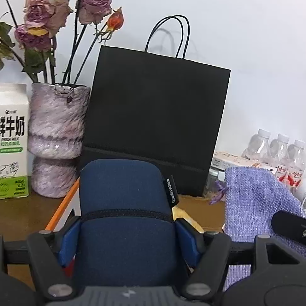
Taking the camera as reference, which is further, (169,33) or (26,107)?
(169,33)

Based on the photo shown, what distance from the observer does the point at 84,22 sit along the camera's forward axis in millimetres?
328

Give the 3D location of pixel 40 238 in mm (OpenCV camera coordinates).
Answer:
(-48, 37, 89)

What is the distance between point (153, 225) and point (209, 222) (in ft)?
1.209

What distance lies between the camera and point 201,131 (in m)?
0.438

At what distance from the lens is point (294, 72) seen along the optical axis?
0.521m

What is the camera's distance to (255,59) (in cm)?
51.4

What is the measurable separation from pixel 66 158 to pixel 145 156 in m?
0.156

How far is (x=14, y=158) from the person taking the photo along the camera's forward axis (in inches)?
15.89

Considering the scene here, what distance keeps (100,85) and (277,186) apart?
0.344m

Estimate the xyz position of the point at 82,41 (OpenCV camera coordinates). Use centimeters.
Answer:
(-15.8, -26.3, 49.3)

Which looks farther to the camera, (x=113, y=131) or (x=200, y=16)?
(x=200, y=16)

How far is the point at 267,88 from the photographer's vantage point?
53.3cm

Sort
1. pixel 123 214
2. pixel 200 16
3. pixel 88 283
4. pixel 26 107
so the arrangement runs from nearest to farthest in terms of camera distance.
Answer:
pixel 88 283 → pixel 123 214 → pixel 26 107 → pixel 200 16

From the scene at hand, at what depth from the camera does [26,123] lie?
0.403 metres

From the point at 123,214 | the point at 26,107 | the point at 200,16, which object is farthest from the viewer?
the point at 200,16

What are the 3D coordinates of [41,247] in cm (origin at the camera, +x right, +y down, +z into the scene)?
(-4.4, 3.7, 8.0)

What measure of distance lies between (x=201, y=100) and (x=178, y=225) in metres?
0.325

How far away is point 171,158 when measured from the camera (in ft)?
1.486

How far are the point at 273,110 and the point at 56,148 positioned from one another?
1.715 feet

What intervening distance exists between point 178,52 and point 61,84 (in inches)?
10.72

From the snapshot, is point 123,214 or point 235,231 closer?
point 123,214

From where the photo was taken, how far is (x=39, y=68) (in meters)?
0.396
